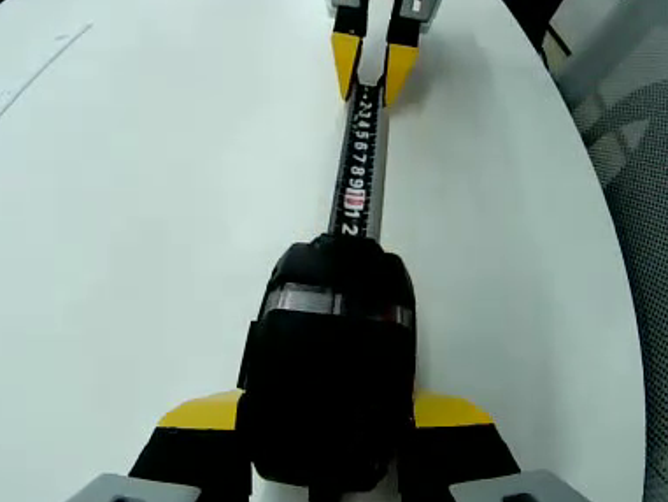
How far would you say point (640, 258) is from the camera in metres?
0.230

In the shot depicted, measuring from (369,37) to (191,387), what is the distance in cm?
33.9

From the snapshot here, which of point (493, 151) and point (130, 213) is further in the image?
point (493, 151)

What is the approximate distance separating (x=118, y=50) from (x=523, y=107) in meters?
0.418

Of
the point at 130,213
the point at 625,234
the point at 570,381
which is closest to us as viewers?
the point at 570,381

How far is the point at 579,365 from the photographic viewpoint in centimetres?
17.0

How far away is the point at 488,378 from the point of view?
0.553 feet

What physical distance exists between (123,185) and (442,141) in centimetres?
22.6

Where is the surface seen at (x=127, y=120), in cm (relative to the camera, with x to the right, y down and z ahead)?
(-16.8, -10.0, 25.2)

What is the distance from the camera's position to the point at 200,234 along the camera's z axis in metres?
0.204

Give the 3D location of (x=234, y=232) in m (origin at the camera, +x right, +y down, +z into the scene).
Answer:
(-0.057, -0.010, 0.205)

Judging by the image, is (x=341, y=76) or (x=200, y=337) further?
(x=341, y=76)

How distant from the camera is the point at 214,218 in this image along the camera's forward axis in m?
0.209

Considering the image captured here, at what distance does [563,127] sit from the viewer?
0.274 meters

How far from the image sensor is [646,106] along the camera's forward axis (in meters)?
0.239

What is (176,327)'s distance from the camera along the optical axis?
0.175 metres

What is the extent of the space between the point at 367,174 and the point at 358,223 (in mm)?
37

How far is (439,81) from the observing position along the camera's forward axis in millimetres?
291

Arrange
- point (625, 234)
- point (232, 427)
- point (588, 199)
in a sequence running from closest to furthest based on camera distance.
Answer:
point (232, 427)
point (588, 199)
point (625, 234)

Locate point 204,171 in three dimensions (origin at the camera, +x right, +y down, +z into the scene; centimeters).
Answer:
(-8.5, -5.0, 22.7)

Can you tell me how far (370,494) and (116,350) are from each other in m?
0.142

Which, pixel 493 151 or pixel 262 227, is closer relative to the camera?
pixel 262 227
